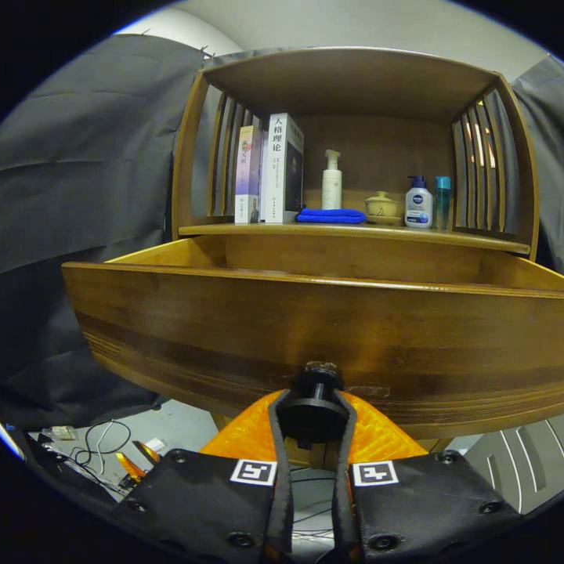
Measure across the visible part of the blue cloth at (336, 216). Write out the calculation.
Actual size ≈ 13.4 cm
Edges: (298, 215), (365, 217)
Size in pixels = sqrt((365 - 298)^2 + (217 - 215)^2) = 67 px
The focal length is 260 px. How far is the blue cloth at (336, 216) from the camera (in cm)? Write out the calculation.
Depth = focal length * actual size / size in pixels = 260 * 13.4 / 67 = 52.0 cm
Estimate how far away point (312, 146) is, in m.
0.585
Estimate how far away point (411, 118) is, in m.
0.512
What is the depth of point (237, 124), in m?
0.444
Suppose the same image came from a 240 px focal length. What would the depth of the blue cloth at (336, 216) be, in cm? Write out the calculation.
Depth = focal length * actual size / size in pixels = 240 * 13.4 / 67 = 48.0 cm
